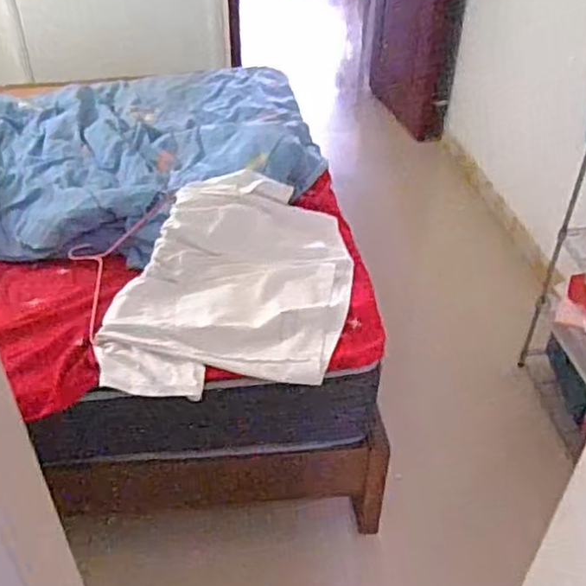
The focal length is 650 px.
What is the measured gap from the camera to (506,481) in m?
2.31

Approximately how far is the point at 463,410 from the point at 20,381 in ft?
5.75

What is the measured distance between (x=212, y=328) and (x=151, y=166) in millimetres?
684

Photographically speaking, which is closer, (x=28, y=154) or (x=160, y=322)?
(x=160, y=322)

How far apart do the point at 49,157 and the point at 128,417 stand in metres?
1.02

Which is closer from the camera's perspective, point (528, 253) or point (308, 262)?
point (308, 262)

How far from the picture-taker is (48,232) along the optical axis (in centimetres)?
148.0

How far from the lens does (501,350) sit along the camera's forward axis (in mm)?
2476

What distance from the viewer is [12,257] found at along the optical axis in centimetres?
147.2

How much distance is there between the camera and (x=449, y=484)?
2.45 m

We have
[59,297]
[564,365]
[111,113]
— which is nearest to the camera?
[59,297]

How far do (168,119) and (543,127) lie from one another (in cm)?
133.5

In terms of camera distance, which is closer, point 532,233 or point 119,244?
point 119,244

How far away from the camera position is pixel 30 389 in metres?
1.20

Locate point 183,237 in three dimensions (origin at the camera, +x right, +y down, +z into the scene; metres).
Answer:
(-0.242, -0.122, 1.401)

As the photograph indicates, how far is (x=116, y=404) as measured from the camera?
118.0cm

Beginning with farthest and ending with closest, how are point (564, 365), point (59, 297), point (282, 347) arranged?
point (564, 365)
point (59, 297)
point (282, 347)

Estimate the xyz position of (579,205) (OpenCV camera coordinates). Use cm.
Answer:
(68.8, -21.3, 165.0)

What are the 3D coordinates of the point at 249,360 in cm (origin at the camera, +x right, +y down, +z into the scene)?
(-8.5, 12.8, 122.0)

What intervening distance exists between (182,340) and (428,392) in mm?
1583

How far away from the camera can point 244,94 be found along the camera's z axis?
222.7 cm

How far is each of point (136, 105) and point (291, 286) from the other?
1.15 metres

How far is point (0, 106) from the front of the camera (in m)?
2.10
